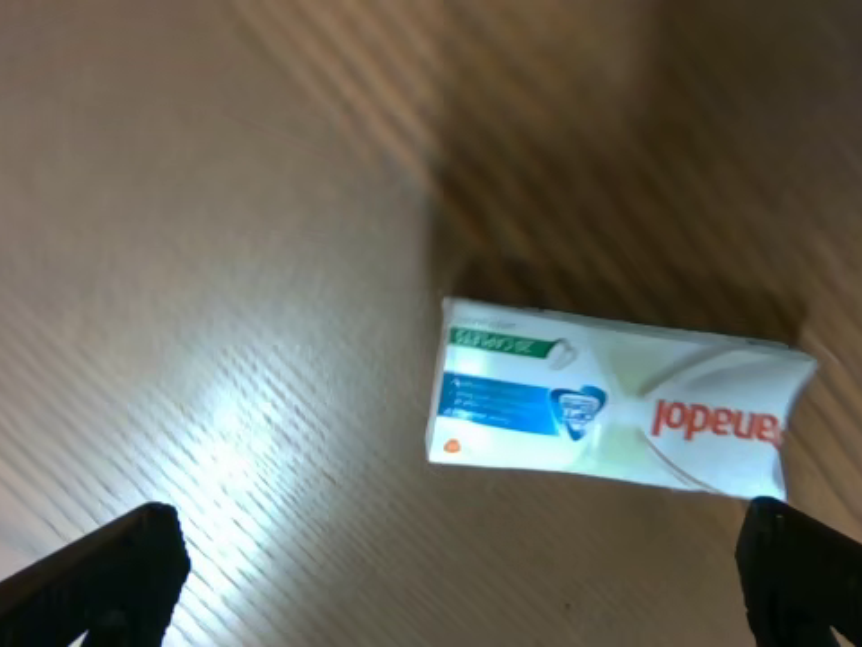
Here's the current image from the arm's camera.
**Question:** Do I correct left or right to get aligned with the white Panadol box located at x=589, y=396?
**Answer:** right

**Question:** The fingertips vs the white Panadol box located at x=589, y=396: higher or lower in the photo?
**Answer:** lower

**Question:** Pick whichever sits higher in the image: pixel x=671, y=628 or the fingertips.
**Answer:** the fingertips

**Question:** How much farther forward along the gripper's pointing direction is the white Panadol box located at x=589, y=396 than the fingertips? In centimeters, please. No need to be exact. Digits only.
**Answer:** 8

